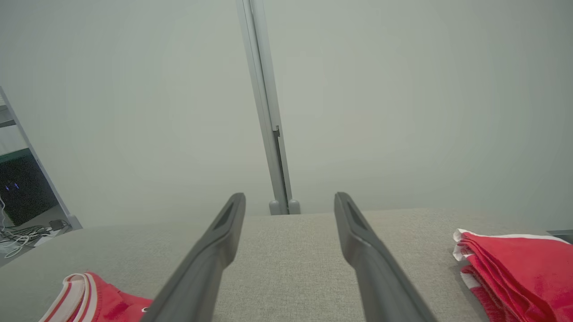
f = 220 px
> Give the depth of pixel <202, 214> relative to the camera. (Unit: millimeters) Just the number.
884
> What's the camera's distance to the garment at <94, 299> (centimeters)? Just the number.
25.0
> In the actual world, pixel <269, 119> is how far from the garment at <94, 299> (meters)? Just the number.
0.582
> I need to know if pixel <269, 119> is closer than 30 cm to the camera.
No.
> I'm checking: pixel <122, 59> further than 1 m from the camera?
No.
